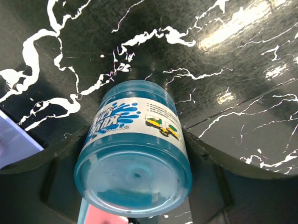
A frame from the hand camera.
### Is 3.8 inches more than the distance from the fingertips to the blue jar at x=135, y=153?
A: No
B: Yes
B

